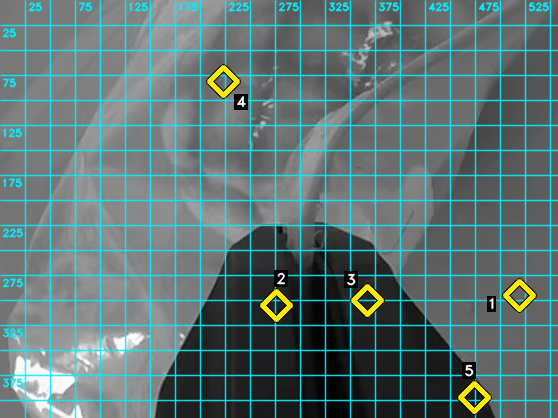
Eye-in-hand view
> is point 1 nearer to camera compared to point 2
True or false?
False.
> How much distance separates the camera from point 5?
66 mm.
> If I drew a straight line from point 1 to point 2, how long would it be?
96 mm.
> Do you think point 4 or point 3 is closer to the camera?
Point 3.
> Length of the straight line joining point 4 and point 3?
101 mm.
